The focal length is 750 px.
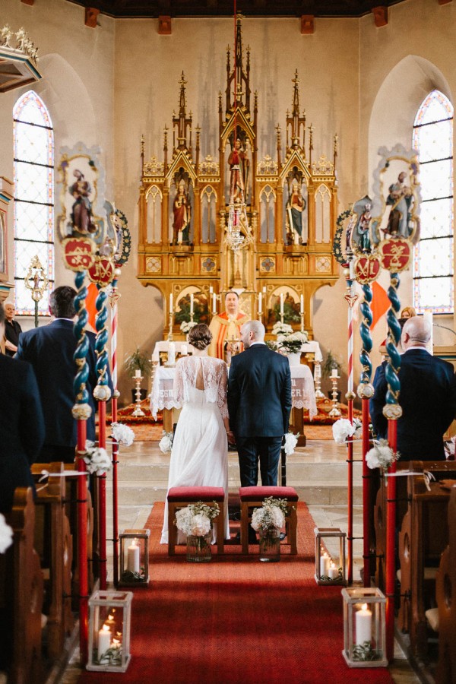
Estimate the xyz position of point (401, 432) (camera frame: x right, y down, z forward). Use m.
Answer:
(1.06, 0.55, 4.58)

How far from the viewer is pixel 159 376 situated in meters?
8.98

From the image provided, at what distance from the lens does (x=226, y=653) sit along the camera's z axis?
398 cm

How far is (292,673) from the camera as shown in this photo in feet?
12.2

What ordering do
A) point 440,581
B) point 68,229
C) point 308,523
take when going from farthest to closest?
point 308,523, point 68,229, point 440,581

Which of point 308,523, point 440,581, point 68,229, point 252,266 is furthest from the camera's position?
point 252,266

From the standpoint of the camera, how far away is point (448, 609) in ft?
11.0

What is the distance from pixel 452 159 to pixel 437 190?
637mm

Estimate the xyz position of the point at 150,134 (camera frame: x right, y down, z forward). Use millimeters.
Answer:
(-1491, -3977, 14406)

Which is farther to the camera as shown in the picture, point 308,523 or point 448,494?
point 308,523

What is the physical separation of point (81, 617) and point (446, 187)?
11.4 meters

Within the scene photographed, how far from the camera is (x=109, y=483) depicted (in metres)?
8.07

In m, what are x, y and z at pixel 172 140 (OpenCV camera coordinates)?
(-1.08, -3.90, 14.57)

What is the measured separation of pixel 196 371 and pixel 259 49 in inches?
411

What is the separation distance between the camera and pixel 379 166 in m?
4.05

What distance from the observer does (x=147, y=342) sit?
46.6 ft

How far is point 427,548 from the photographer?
158 inches

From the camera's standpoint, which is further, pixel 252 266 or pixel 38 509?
pixel 252 266

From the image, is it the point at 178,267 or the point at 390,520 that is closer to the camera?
the point at 390,520

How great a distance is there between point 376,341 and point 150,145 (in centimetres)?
566

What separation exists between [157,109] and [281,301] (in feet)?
16.0

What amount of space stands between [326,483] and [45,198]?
27.6 feet

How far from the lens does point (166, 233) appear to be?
1284 cm
